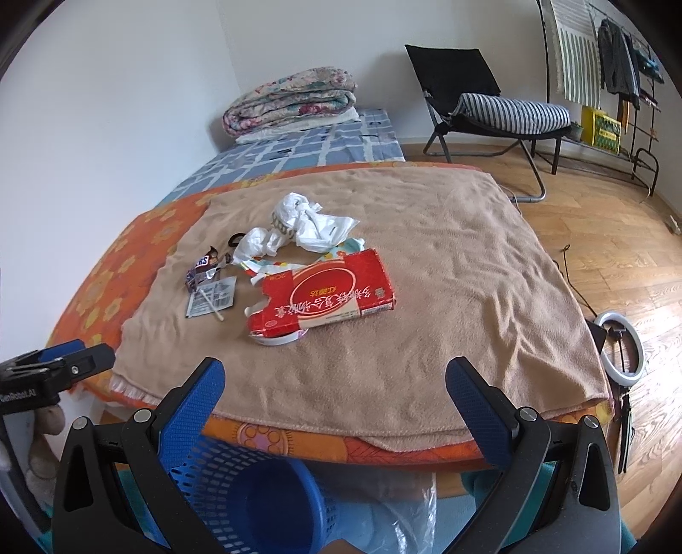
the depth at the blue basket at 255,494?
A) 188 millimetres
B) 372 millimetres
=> B
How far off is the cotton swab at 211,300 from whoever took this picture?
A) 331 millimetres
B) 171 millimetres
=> A
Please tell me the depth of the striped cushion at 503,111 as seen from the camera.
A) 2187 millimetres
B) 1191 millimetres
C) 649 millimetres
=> C
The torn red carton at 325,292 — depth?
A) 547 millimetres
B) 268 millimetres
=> B
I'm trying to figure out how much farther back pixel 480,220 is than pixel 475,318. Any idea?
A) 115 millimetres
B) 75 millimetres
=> A
